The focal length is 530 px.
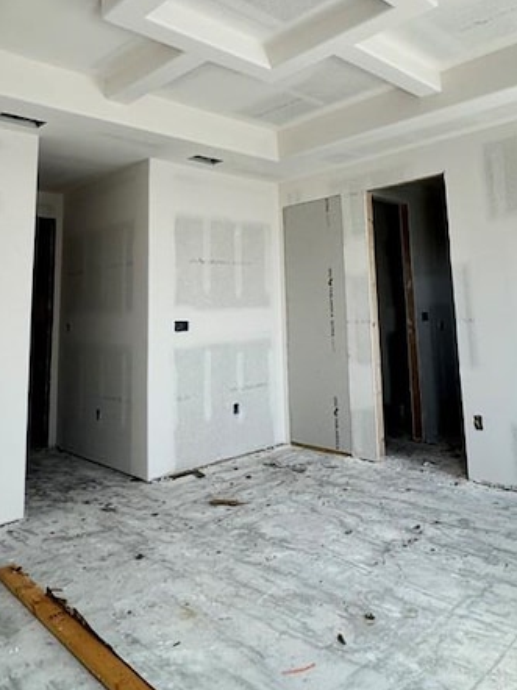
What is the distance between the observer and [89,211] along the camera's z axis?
5317 millimetres

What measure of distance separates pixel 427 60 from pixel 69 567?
12.2ft

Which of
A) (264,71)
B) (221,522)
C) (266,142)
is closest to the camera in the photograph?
(264,71)

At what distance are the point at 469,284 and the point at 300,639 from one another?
2.87 m

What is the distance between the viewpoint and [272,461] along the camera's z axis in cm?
519

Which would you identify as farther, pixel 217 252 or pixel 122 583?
pixel 217 252

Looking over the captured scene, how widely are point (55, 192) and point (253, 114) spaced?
275 centimetres

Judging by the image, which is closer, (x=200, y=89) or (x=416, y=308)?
(x=200, y=89)

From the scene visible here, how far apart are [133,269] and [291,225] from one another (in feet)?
5.79

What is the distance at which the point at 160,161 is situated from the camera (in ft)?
14.9

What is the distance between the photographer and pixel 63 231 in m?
5.82

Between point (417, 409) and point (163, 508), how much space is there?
113 inches

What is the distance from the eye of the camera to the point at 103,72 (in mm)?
3346

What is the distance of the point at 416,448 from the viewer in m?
5.47

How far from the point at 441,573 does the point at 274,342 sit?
3009mm

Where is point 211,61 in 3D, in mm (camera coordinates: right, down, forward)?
(-286, -1728, 2969)

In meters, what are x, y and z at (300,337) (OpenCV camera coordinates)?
(0.44, -0.14, 5.57)

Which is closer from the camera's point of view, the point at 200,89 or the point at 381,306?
the point at 200,89

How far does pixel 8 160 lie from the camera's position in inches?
143

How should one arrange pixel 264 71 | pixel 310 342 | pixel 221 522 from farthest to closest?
pixel 310 342 > pixel 221 522 > pixel 264 71

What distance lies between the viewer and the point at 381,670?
2.24 m

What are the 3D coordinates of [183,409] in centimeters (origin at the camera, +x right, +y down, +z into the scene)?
(-64, 49, 489)

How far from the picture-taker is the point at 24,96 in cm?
311
